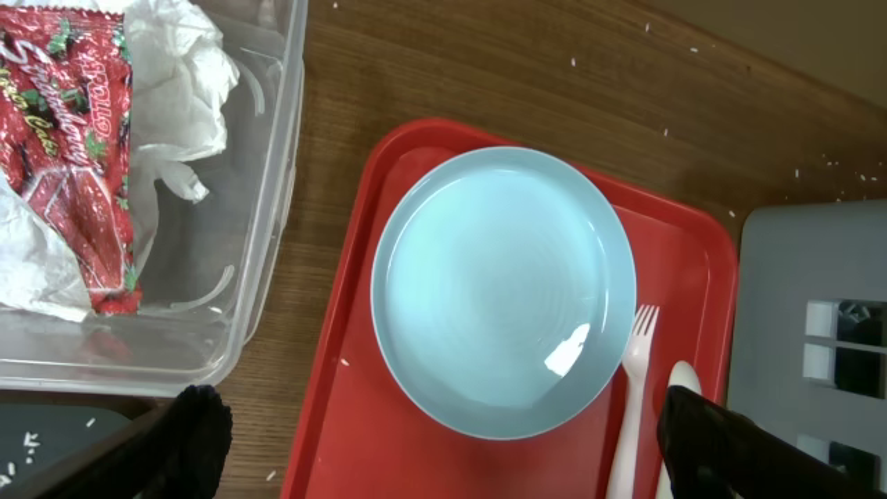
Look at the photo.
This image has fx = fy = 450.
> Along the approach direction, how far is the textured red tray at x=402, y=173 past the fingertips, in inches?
8.3 in along the approach axis.
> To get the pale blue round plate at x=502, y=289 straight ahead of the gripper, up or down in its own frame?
The gripper should go down.
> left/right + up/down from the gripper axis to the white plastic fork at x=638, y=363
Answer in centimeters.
Go 14.2 cm to the right and 14.6 cm down.
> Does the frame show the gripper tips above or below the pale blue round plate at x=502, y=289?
The gripper tips appear below the pale blue round plate at x=502, y=289 in the frame.
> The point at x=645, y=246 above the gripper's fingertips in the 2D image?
Yes.
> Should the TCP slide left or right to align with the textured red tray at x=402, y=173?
Going by the photo, left.
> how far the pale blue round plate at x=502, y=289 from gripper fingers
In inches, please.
That's about 8.3 in.
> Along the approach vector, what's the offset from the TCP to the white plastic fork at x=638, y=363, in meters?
0.187 m in the pointing direction.
